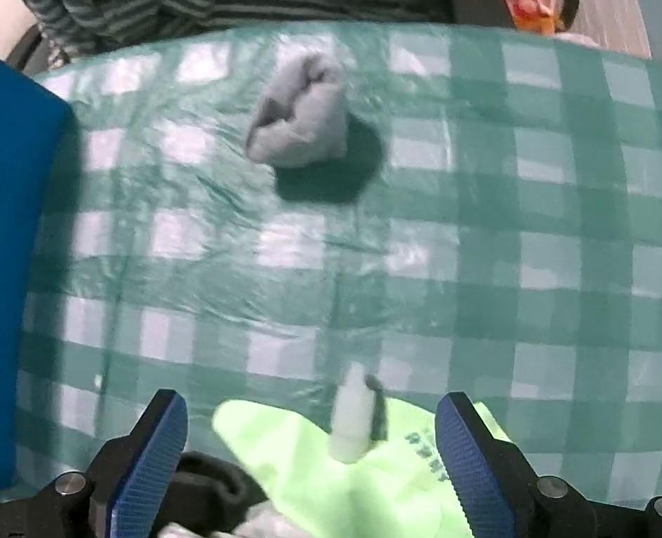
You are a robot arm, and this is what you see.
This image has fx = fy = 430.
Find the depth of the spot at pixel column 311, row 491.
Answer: The camera is 19.9 cm from the spot at pixel column 311, row 491.
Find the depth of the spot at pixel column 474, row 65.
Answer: The camera is 23.1 cm from the spot at pixel column 474, row 65.
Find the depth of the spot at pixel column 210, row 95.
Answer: The camera is 25.4 cm from the spot at pixel column 210, row 95.
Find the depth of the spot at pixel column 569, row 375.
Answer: The camera is 20.0 cm from the spot at pixel column 569, row 375.
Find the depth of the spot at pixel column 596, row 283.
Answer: The camera is 20.4 cm from the spot at pixel column 596, row 283.
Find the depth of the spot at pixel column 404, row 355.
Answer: The camera is 21.6 cm from the spot at pixel column 404, row 355.
